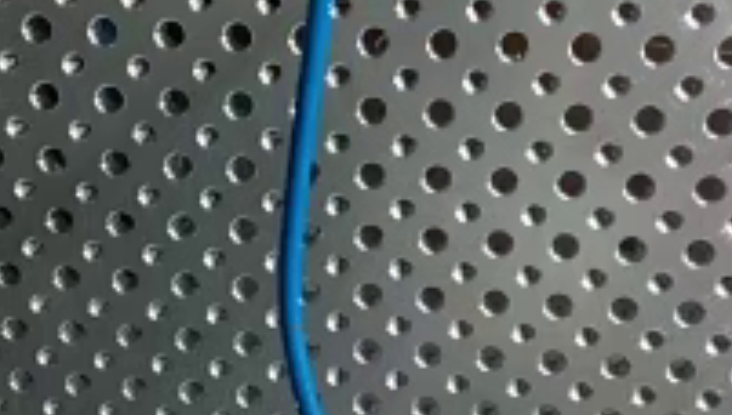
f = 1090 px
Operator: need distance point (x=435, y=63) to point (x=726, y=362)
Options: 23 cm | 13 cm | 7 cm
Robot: 13 cm
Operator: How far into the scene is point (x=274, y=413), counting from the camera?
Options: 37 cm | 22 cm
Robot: 37 cm
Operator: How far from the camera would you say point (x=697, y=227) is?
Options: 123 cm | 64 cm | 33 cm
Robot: 33 cm
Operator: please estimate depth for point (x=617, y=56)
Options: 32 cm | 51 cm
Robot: 32 cm
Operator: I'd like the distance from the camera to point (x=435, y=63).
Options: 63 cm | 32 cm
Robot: 32 cm
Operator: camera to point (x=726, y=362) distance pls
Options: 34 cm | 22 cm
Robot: 34 cm
